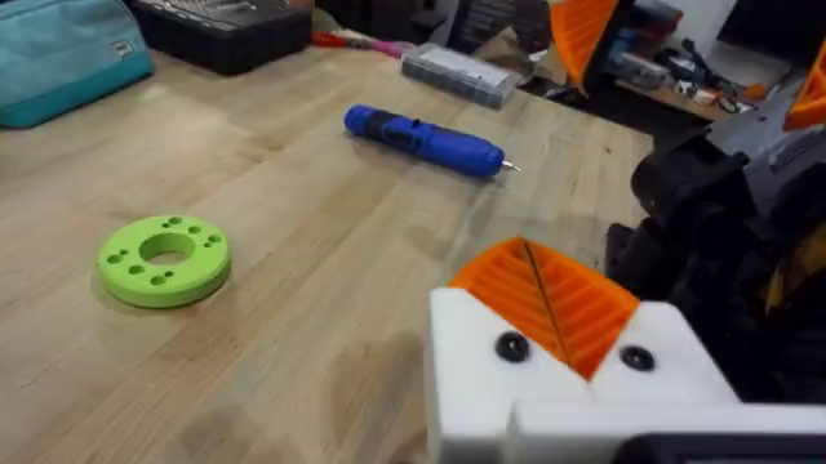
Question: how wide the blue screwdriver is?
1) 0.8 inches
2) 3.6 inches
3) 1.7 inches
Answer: 3

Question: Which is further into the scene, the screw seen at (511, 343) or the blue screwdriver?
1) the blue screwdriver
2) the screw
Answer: 1

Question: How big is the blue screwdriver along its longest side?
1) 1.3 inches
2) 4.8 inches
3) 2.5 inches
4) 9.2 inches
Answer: 4

